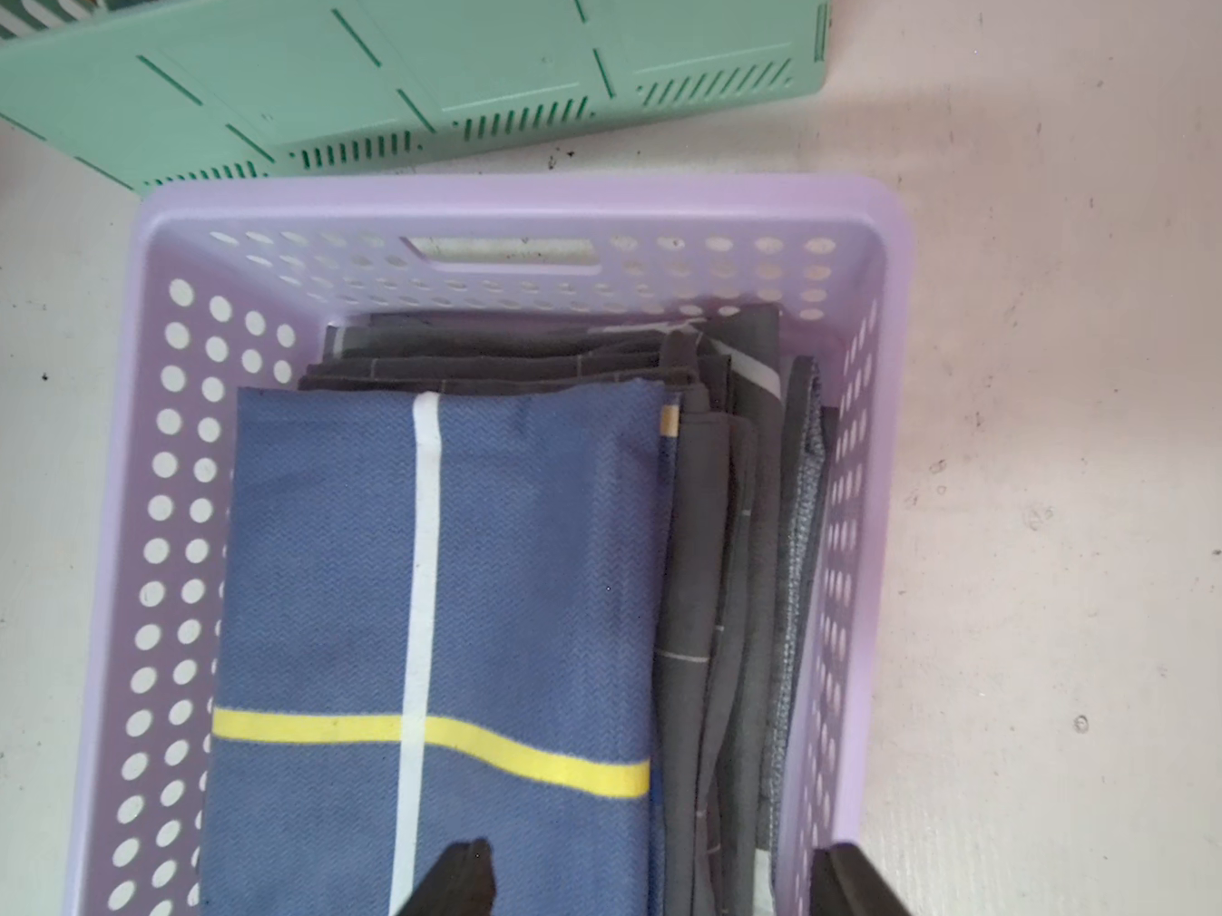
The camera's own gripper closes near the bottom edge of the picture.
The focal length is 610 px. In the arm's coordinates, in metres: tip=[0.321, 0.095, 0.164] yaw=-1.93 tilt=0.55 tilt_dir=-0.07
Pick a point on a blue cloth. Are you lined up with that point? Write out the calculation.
Blue cloth: pixel (557, 468)
Spot straight below the gripper: (725, 736)
Offset right in the image ≈ -0.047 m
Offset up in the image ≈ 0.073 m
Image right, in the arm's axes = (cos(yaw), sin(yaw)) = (cos(-1.93), sin(-1.93)) = (-0.352, -0.936)
Image up, in the arm's axes = (-sin(yaw), cos(yaw)) = (0.936, -0.352)
Move = offset right * image right + offset up * image up = -0.047 * (-0.352, -0.936) + 0.073 * (0.936, -0.352) = (0.085, 0.018) m
New position = tip + move = (0.321, 0.095) + (0.085, 0.018) = (0.406, 0.113) m
Length of the move = sqrt(0.085^2 + 0.018^2) = 0.087 m
Lined up (within 0.02 m)? 0.087 >= 0.02, so no
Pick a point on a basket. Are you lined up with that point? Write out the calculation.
Basket: pixel (206, 82)
Spot straight below the gripper: (725, 736)
Offset right in the image ≈ -0.202 m
Offset up in the image ≈ 0.221 m
Image right, in the arm's axes = (cos(yaw), sin(yaw)) = (cos(-1.93), sin(-1.93)) = (-0.352, -0.936)
Image up, in the arm's axes = (-sin(yaw), cos(yaw)) = (0.936, -0.352)
Move = offset right * image right + offset up * image up = -0.202 * (-0.352, -0.936) + 0.221 * (0.936, -0.352) = (0.278, 0.111) m
New position = tip + move = (0.321, 0.095) + (0.278, 0.111) = (0.599, 0.206) m
Length of the move = sqrt(0.278^2 + 0.111^2) = 0.299 m
Lined up (within 0.02 m)? 0.299 >= 0.02, so no
